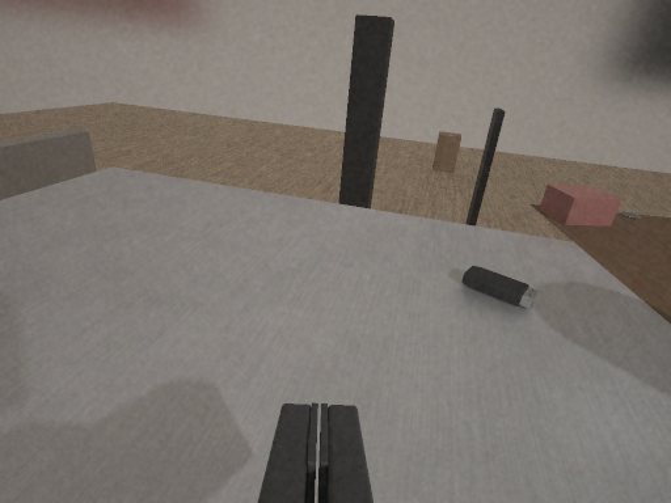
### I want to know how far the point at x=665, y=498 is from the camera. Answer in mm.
138 mm

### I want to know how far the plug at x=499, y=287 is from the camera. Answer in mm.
245 mm

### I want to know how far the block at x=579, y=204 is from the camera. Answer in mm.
378 mm

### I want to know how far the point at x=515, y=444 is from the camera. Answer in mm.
153 mm

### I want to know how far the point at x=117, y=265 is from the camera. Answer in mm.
249 mm

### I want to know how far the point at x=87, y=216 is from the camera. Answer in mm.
311 mm

